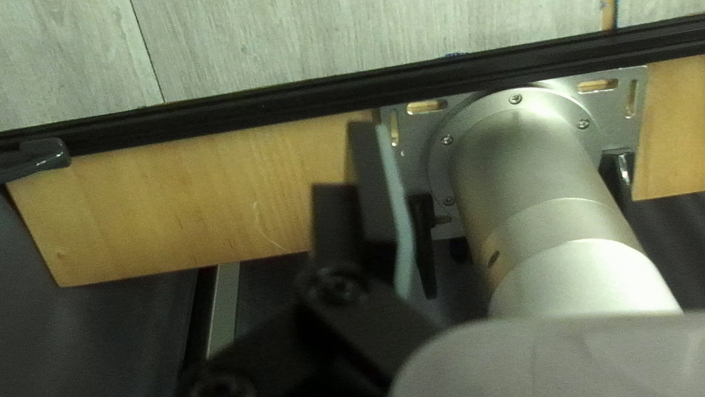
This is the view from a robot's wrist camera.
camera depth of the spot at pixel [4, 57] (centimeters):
49.0
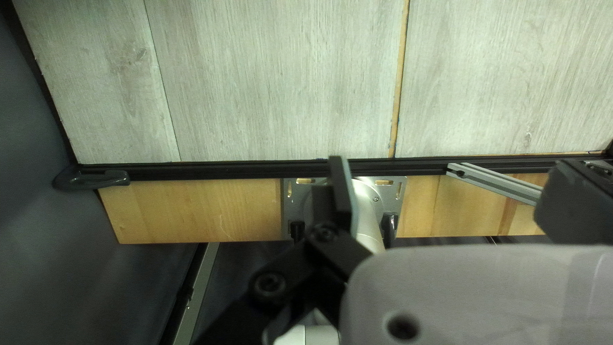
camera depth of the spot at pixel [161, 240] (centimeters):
58.7
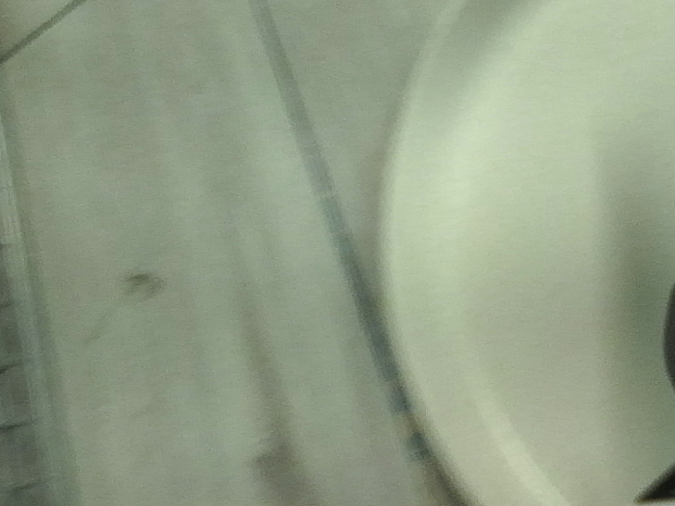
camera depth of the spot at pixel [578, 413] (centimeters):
30.9
